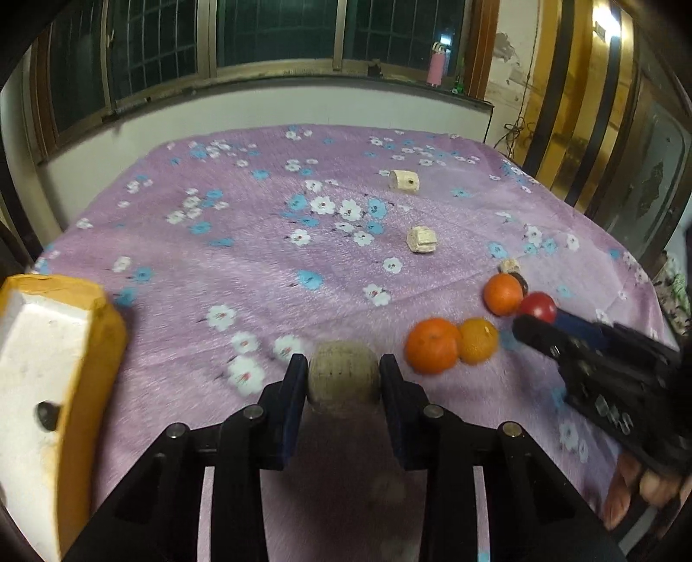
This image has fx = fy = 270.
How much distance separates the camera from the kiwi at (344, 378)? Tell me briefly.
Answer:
Its depth is about 4.0 in.
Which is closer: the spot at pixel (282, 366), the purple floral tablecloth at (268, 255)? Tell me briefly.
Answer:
That would be the spot at pixel (282, 366).
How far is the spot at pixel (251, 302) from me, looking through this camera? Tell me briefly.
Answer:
It's 7.0 in away.
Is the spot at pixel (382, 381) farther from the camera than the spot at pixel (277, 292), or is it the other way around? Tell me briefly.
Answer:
The spot at pixel (277, 292) is further away.
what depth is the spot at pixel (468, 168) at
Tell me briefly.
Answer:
14.3 in, roughly.
